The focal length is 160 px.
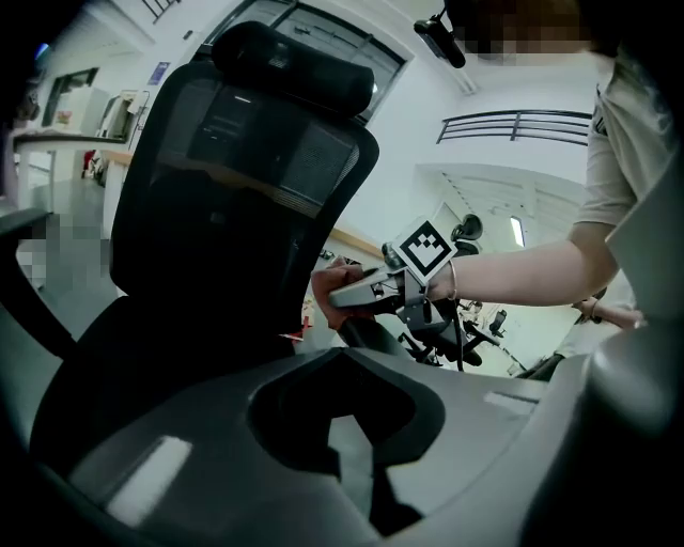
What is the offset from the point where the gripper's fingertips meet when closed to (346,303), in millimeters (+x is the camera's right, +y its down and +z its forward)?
(-1, -6, 126)

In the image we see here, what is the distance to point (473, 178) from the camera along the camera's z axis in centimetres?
228.3

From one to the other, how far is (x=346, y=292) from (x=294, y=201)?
204mm

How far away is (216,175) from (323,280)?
271 millimetres

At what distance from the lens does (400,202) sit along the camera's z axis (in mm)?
2932

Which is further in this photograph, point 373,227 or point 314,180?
point 373,227

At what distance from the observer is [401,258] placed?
0.20 metres

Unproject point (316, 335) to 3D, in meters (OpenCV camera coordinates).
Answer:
(-0.179, 0.452, 1.089)

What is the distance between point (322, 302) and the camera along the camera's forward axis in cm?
26.3

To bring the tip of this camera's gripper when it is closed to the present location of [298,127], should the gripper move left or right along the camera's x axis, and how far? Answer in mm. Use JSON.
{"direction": "left", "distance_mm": 94}

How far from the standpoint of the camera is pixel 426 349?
3.627 ft

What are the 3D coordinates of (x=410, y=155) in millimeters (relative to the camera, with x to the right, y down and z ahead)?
(1288, -2194, 2526)

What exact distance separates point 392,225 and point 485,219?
2762 millimetres

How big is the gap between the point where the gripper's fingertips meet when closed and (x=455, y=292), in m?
0.19

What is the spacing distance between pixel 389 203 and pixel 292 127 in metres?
3.00

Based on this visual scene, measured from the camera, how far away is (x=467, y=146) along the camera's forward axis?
5.735 feet

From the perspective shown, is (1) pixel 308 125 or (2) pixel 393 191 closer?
(1) pixel 308 125

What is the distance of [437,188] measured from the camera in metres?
3.03

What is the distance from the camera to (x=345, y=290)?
23.2 cm

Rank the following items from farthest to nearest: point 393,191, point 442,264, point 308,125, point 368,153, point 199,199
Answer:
1. point 393,191
2. point 368,153
3. point 308,125
4. point 199,199
5. point 442,264

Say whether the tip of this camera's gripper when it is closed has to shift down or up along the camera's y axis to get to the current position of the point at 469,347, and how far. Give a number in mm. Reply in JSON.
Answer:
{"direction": "down", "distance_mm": 406}

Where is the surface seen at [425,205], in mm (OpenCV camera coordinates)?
(1813, -1443, 3150)

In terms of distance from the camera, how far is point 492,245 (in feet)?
14.40

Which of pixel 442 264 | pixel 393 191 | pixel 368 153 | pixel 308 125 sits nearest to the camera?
pixel 442 264

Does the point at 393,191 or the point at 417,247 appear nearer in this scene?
the point at 417,247

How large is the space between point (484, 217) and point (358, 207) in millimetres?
3405

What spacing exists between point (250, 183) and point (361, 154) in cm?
24.3
